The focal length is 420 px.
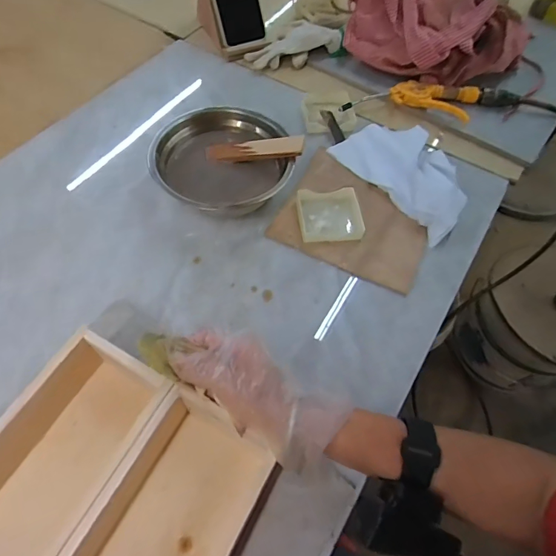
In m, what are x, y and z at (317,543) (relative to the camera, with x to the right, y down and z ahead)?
(0.032, 0.219, 0.361)

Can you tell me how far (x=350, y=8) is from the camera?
2.349 ft

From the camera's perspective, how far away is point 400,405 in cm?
41.9

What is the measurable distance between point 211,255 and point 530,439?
1096mm

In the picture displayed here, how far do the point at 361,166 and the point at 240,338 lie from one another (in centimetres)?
34.0

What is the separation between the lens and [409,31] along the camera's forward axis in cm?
65.1

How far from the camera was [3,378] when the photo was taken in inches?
16.15

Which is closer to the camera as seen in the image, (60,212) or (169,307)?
(169,307)

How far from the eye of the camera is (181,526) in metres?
0.35

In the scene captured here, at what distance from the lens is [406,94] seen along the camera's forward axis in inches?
25.06

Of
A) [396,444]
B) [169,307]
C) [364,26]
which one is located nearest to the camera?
[396,444]

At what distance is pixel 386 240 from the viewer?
20.58 inches

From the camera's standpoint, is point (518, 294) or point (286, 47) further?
point (518, 294)

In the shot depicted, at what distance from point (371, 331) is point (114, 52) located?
63.4 centimetres

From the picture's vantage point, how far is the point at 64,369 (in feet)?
1.27

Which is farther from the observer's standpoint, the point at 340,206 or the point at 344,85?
the point at 344,85

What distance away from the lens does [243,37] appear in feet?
2.29

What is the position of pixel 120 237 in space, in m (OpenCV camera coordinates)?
(-0.196, -0.051, 0.512)

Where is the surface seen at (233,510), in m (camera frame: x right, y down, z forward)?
(-0.037, 0.191, 0.355)

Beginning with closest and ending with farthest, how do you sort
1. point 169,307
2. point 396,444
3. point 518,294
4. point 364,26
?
point 396,444, point 169,307, point 364,26, point 518,294

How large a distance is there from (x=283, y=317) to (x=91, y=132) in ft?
1.36

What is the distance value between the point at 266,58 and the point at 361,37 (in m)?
0.16

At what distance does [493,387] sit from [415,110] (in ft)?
2.74
